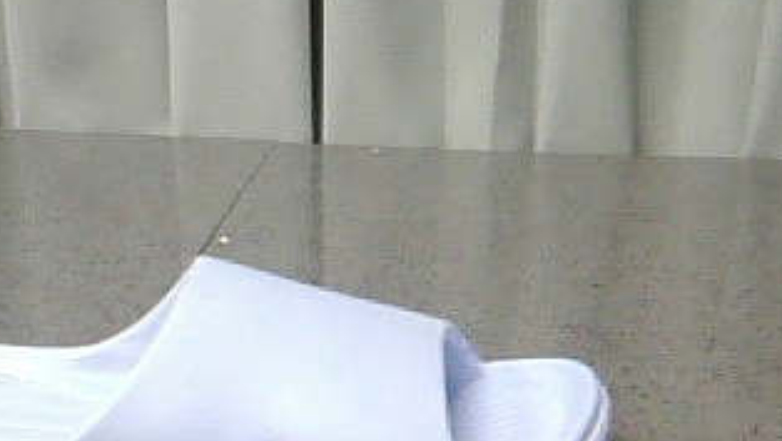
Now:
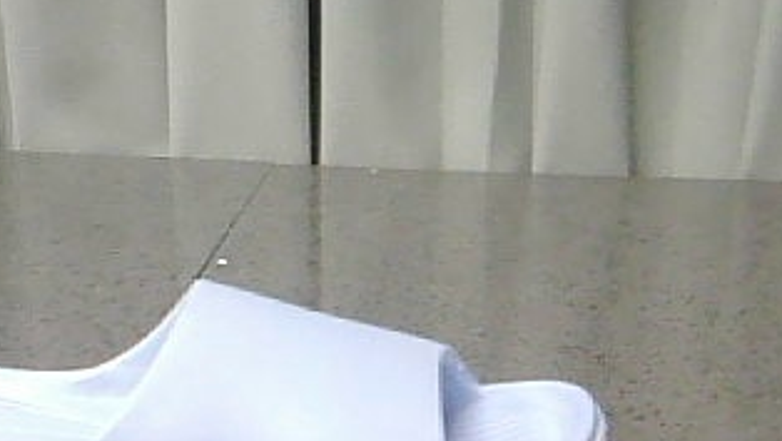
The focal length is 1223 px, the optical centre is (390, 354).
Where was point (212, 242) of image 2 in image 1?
[214, 220]
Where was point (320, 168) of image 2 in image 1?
[322, 146]
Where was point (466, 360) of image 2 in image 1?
[470, 337]
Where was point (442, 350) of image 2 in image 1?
[445, 327]
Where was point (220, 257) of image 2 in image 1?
[222, 235]
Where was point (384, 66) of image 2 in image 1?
[387, 43]
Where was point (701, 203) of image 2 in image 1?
[704, 181]
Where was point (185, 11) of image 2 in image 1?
out of view
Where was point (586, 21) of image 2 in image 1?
out of view
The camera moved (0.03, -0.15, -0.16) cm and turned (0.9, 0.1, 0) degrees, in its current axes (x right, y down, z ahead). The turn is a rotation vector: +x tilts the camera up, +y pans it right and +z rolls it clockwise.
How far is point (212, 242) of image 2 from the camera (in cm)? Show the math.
In image 1: (214, 220)
Lens distortion: small
With the camera's turn undone = (214, 220) rotated by (-0.9, -0.1, 0) degrees = (212, 239)
Shift in y = 239 − 242 = -3 px, too small to triangulate
Estimated depth ≈ 59.3 cm
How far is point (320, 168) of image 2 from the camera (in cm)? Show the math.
In image 1: (322, 146)
Lens distortion: small
With the camera's turn undone = (322, 146) rotated by (-0.9, -0.1, 0) degrees = (320, 166)
Shift in y = 166 − 168 = -2 px, too small to triangulate
Estimated depth ≈ 74.0 cm
